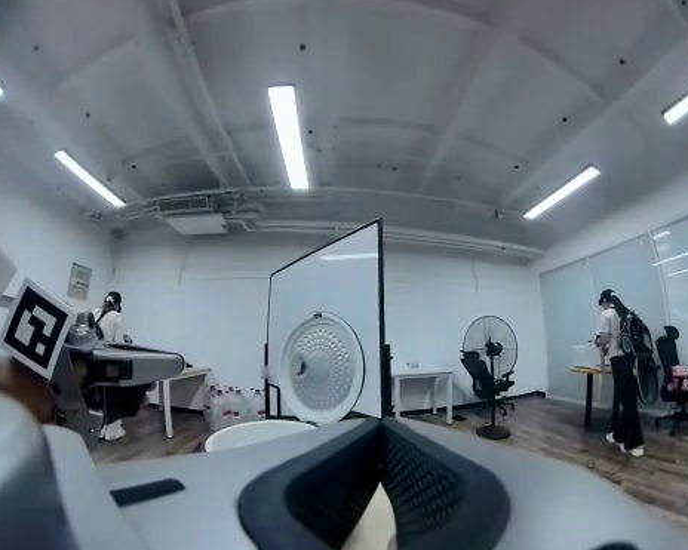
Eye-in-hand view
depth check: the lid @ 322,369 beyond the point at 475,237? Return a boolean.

False

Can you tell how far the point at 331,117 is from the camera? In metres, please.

2.542

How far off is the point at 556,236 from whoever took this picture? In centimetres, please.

292.7

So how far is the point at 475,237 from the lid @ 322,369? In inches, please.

136.9

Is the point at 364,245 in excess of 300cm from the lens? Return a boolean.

False

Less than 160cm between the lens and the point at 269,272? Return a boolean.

False

